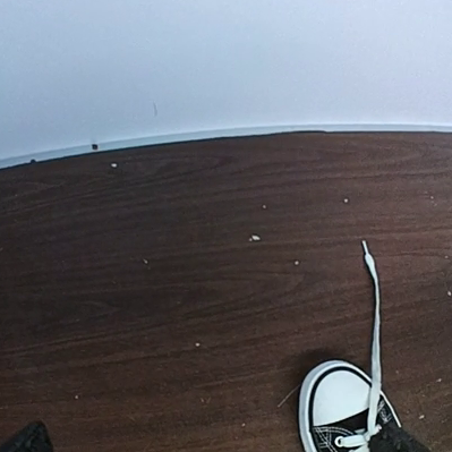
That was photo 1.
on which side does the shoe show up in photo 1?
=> right
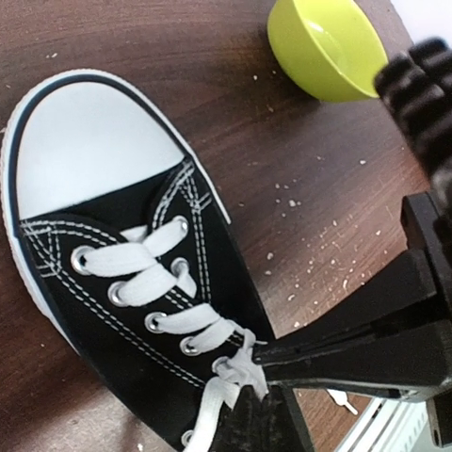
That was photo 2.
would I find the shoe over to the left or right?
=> left
